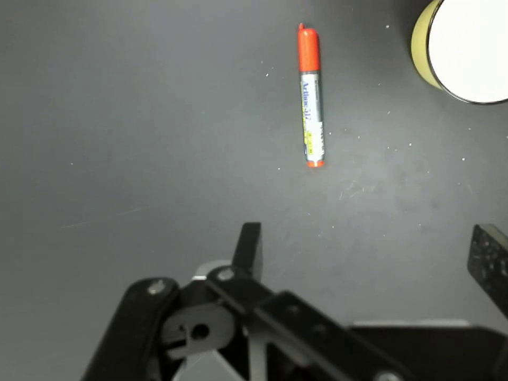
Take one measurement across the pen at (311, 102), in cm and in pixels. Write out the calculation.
Real span ~ 13.3 cm
Edge pixels: (307, 27), (315, 167)
Apparent span = sqrt((315 - 307)**2 + (167 - 27)**2) = 140 px
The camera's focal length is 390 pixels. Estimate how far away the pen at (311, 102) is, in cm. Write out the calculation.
Distance = focal length * real span / apparent span = 390 * 13.3 / 140 = 37.0 cm
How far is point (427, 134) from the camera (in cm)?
39.6
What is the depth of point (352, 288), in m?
0.462
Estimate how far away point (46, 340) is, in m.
0.517
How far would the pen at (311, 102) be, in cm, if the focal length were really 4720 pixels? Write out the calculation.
Distance = focal length * real span / apparent span = 4720 * 13.3 / 140 = 448.4 cm
